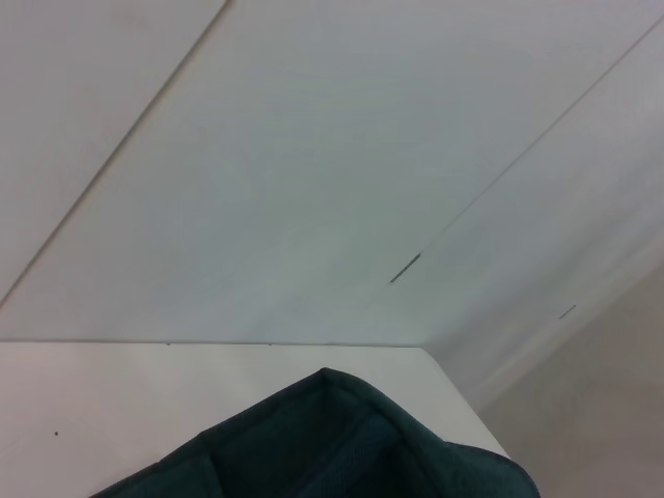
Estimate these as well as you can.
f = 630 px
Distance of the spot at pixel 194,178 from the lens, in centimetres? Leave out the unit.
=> 37.1
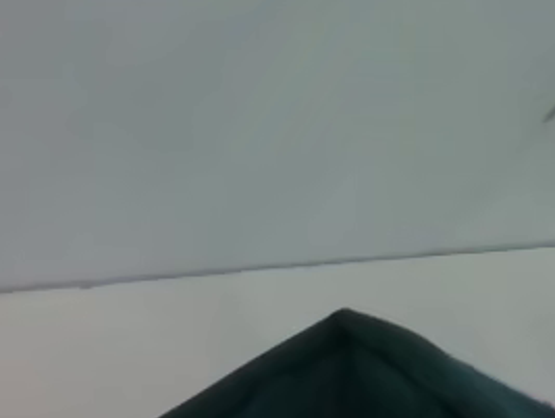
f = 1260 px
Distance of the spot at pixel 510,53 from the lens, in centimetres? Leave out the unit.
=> 53.2
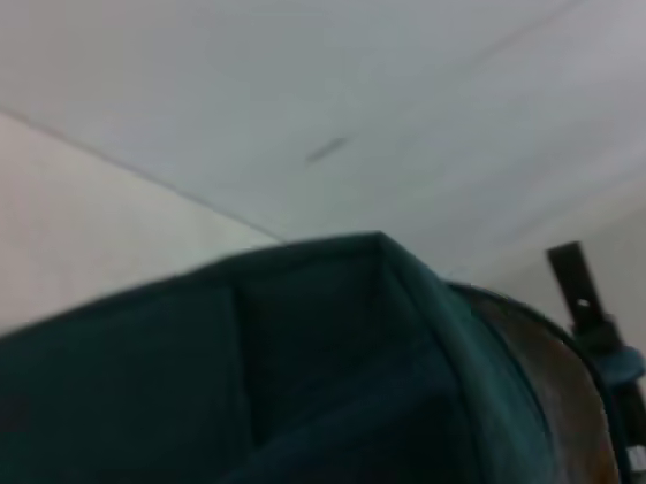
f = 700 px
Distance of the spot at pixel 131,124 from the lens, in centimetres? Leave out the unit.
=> 49.7
